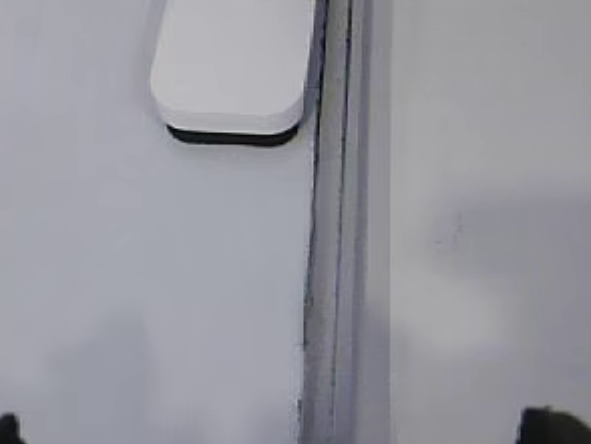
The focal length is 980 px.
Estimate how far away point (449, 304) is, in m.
0.35
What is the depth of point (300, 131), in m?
0.40
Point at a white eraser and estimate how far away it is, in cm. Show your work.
Location: (238, 29)
Edges: (166, 12), (313, 33)
Size in the image = sqrt((313 - 166)^2 + (33 - 12)^2) = 148 px
True size ≈ 6.1 cm
Depth = focal length * true size / size in the image = 980 * 6.1 / 148 = 40.4 cm
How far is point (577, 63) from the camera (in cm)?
42.0
